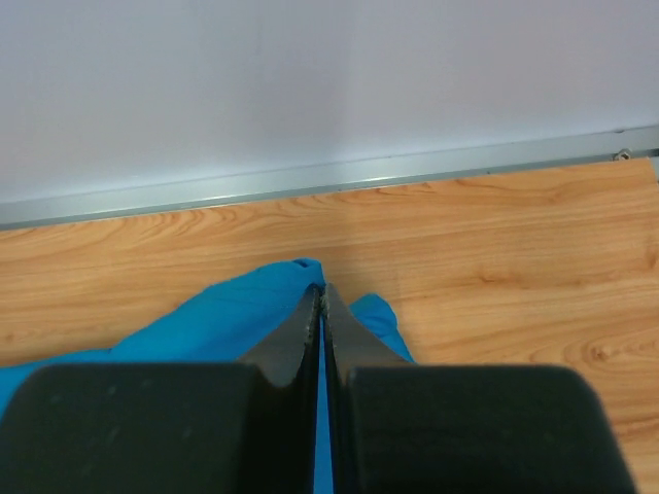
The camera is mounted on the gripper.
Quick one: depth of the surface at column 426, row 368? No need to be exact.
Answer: I'd estimate 0.03 m.
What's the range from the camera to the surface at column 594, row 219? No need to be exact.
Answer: Looks like 0.32 m.
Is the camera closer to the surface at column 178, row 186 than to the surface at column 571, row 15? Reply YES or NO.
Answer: NO
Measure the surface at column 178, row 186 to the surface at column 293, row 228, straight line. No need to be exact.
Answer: Estimated: 0.11 m.
